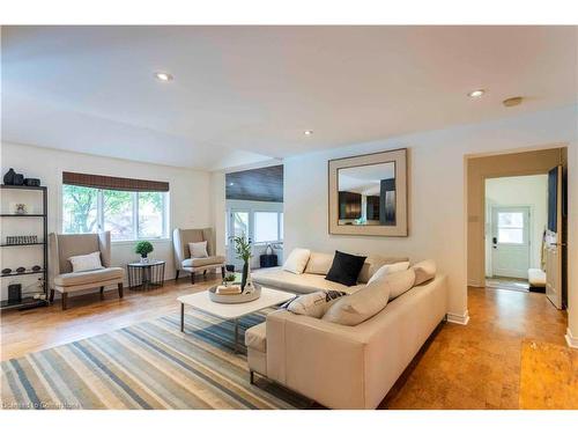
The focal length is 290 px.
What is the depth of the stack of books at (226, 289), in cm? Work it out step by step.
Endpoints: (215, 290), (241, 289)
Actual span: about 26.6 cm
Span in pixels = sqrt((241 - 215)^2 + (290 - 289)^2) = 26 px
Distance from the camera = focal length * actual span / span in pixels = 290 * 26.6 / 26 = 296.7 cm
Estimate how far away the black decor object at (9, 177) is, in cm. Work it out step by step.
Endpoints: (10, 168), (10, 185)
Actual span: about 23.8 cm
Span in pixels = 185 - 168 = 17 px
Distance from the camera = focal length * actual span / span in pixels = 290 * 23.8 / 17 = 406.0 cm
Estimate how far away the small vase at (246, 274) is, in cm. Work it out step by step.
Endpoints: (248, 259), (245, 292)
Actual span: about 35.9 cm
Span in pixels = sqrt((248 - 245)^2 + (292 - 259)^2) = 33 px
Distance from the camera = focal length * actual span / span in pixels = 290 * 35.9 / 33 = 315.5 cm
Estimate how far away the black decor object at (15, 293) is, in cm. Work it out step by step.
Endpoints: (14, 283), (14, 304)
Actual span: about 28.5 cm
Span in pixels = 304 - 283 = 21 px
Distance from the camera = focal length * actual span / span in pixels = 290 * 28.5 / 21 = 393.6 cm
